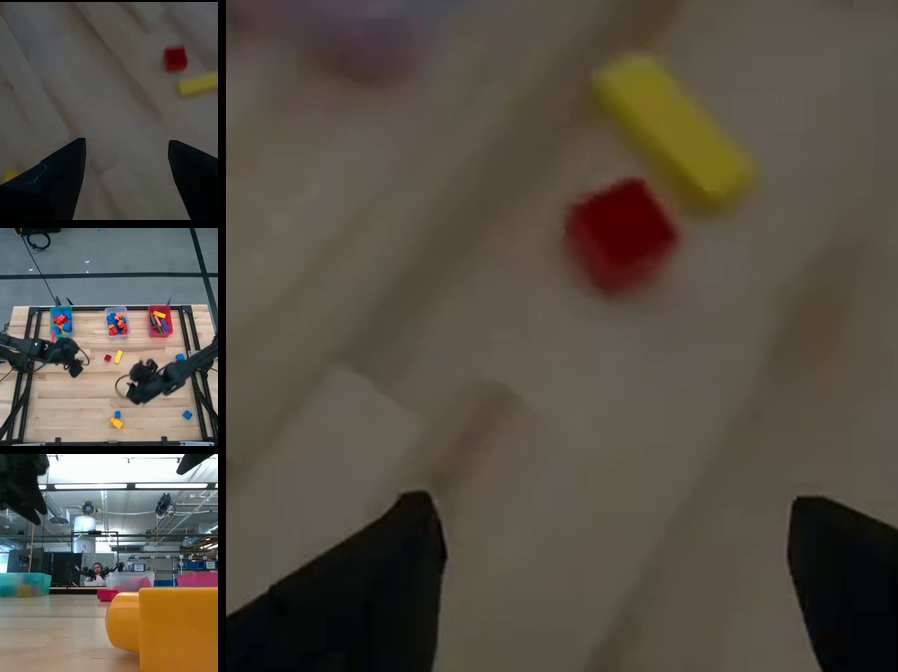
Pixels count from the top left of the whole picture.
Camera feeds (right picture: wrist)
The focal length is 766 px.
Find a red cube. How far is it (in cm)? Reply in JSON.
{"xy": [620, 232], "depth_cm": 28.1}
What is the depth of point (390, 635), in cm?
8.0
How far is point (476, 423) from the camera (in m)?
0.278
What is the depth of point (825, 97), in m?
0.336
